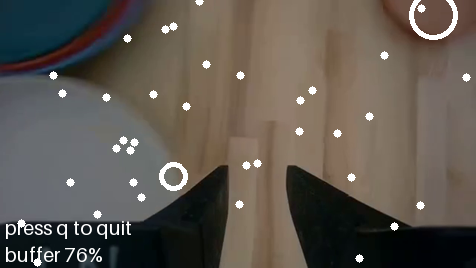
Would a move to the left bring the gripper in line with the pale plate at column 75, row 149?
Yes
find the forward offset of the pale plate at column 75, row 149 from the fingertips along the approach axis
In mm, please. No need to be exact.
185mm
